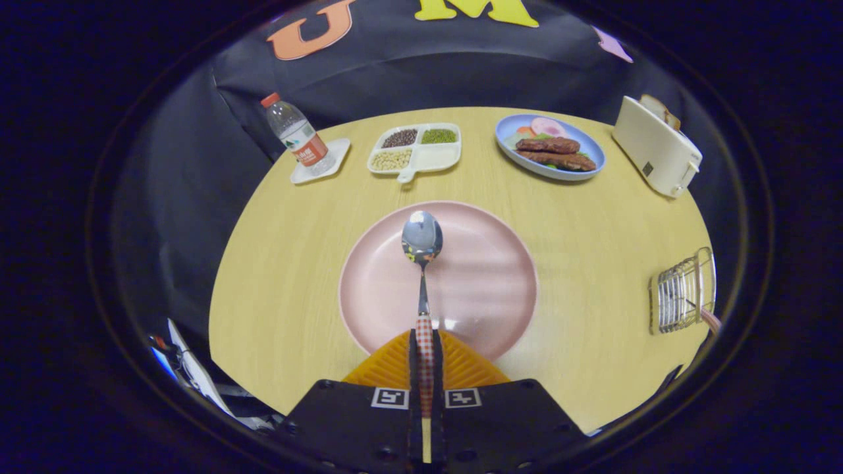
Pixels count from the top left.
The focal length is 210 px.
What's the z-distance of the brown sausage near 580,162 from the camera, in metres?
0.241 meters

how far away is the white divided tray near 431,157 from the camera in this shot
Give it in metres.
0.328 meters

